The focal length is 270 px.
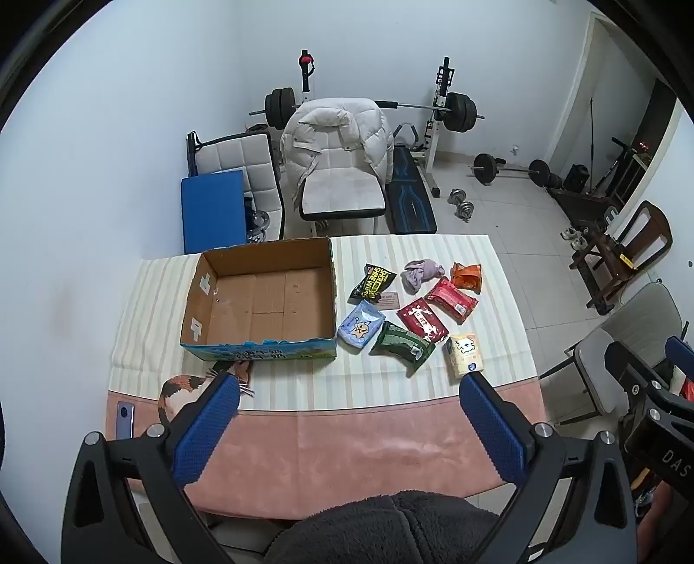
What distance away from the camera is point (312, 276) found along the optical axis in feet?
2.16

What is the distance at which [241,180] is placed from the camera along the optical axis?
1001 mm

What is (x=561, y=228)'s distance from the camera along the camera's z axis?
1.81 meters

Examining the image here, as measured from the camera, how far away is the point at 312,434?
1.560 ft

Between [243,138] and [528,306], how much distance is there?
181.6cm

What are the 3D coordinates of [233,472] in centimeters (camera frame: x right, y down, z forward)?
(-24.2, 37.0, 42.0)

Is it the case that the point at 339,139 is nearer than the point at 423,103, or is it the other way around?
the point at 339,139

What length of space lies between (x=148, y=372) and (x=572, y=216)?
10.460ft

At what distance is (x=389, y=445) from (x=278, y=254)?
1.625 ft

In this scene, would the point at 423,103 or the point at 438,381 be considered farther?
the point at 423,103

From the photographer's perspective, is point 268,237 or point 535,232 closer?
point 268,237

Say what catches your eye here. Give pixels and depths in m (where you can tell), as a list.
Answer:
- jacket (371, 132): 1.207 m
- phone (124, 418)
- crumpled purple cloth (420, 271): 0.639 m
- striped cloth (303, 382): 0.533 m
- empty open cardboard box (260, 300): 0.626 m
- plush cat (187, 391): 0.505 m

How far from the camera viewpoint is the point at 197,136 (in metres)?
0.92

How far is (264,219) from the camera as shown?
1180 mm

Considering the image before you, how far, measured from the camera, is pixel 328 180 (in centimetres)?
134.5

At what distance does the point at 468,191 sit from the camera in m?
1.97

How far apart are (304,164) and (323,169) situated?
0.393 ft

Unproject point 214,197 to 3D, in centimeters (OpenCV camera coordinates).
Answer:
(-58.2, -41.3, 97.3)
